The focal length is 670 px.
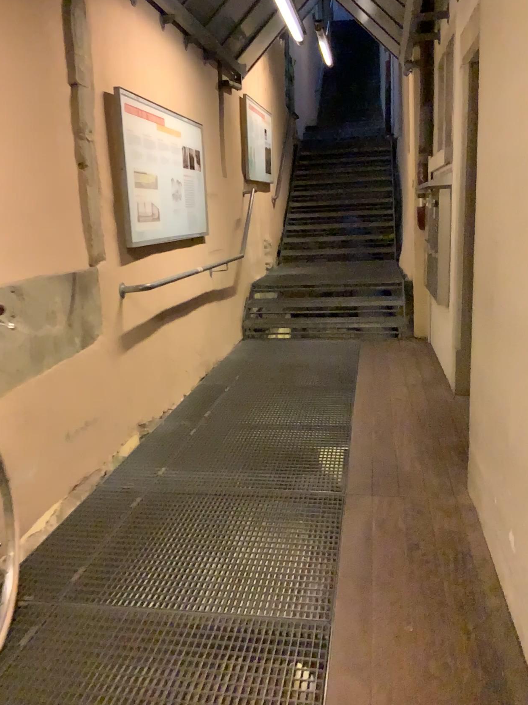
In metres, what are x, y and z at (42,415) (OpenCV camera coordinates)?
(-0.97, 0.28, 2.92)

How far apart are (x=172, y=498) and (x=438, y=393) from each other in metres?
2.24

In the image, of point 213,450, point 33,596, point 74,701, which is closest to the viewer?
point 74,701

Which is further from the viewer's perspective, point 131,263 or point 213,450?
point 131,263

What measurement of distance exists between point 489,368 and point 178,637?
4.46 ft

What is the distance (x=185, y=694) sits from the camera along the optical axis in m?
1.84

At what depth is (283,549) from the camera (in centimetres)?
263

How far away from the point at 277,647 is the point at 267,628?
10 centimetres

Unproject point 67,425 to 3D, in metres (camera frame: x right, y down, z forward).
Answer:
(-0.94, 0.35, 3.22)

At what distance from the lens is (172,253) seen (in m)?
4.78

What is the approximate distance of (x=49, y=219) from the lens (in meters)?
3.18

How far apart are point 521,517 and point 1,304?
186 centimetres

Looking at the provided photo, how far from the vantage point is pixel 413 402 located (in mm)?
4435

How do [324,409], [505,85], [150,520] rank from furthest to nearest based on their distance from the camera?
[324,409]
[150,520]
[505,85]

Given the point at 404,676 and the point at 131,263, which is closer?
the point at 404,676

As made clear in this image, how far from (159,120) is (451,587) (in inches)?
139

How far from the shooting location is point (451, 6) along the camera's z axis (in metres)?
3.93

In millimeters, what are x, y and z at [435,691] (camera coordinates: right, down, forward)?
(460, 909, 1825)

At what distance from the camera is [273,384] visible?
5.00 m

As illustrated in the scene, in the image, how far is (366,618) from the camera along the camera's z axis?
2.15 metres

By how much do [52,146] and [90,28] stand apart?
0.80 metres

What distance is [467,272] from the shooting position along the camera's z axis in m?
4.59

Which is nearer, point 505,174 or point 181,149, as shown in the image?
point 505,174
